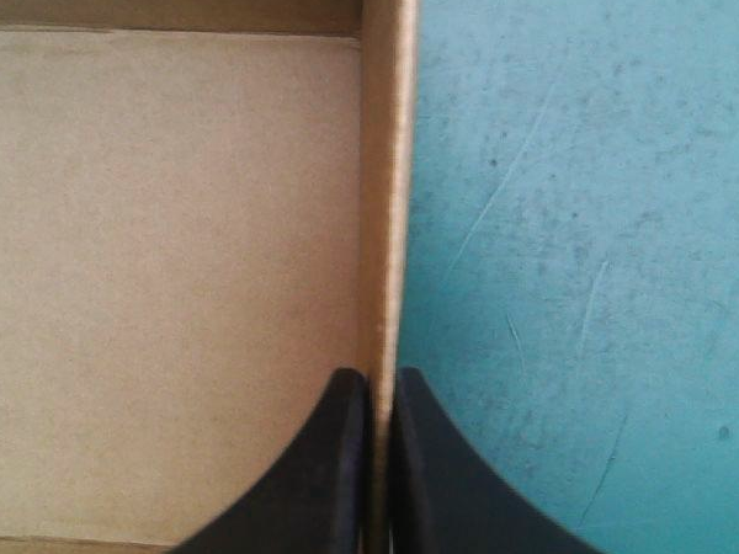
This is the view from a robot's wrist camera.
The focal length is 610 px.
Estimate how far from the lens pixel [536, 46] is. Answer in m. Its depth is about 0.189 m.
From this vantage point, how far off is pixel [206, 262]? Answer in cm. Approximately 19.8 cm.
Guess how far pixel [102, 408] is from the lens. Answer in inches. Close to 8.2 in.
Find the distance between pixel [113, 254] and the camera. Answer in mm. It's roughly 200 mm from the lens.
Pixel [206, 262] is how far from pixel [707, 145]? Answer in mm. Straight line: 163 mm.
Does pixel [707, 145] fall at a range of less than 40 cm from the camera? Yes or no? Yes
